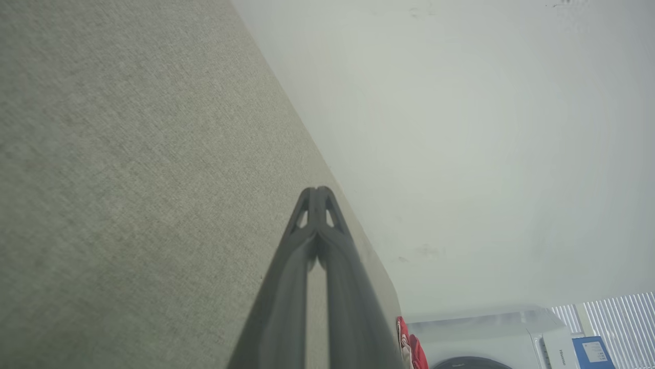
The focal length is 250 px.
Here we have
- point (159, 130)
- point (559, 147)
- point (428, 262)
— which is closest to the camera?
point (159, 130)

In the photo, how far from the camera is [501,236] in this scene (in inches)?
31.90

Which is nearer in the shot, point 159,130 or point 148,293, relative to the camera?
point 148,293

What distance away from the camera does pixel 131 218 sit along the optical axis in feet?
0.468

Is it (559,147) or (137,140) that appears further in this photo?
(559,147)

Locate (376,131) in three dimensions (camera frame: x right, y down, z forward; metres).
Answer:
(0.127, -0.113, 0.638)

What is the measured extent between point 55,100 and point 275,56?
19.23 inches

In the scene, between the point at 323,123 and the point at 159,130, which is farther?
the point at 323,123

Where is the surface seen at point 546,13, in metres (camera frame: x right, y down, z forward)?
(0.431, -0.320, 0.464)

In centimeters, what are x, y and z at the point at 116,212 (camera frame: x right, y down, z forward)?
(-11.9, 2.1, 13.7)

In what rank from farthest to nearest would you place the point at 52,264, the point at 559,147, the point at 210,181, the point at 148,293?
1. the point at 559,147
2. the point at 210,181
3. the point at 148,293
4. the point at 52,264

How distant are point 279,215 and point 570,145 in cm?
76.7

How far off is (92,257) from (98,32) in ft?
0.463

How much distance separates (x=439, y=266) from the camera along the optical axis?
36.27 inches

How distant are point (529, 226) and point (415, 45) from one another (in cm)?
68.7

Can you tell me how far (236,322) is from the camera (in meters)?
0.187

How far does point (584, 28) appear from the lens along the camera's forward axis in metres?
0.469

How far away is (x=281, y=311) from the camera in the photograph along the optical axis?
0.190 feet

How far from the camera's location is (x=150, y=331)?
137 millimetres

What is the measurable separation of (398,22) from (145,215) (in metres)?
0.547

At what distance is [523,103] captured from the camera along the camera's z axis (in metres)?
0.567

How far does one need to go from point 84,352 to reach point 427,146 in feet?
2.224

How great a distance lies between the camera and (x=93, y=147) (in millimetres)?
135
